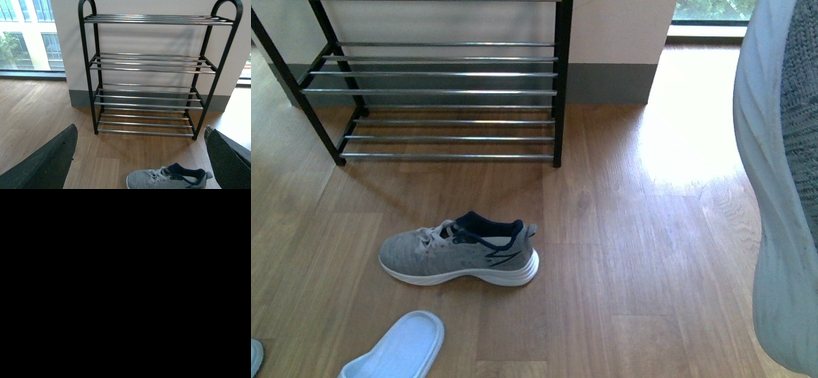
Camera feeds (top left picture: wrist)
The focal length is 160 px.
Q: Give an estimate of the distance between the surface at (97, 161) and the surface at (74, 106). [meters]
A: Around 0.433 meters.
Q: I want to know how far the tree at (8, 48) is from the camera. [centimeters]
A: Around 148.4 centimeters.
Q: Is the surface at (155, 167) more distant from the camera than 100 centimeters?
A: No.
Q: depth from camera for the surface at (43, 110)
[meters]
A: Around 0.933 meters.
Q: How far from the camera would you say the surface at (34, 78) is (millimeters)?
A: Around 1314 millimeters.
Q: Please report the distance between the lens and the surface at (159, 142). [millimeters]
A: Around 736 millimeters.
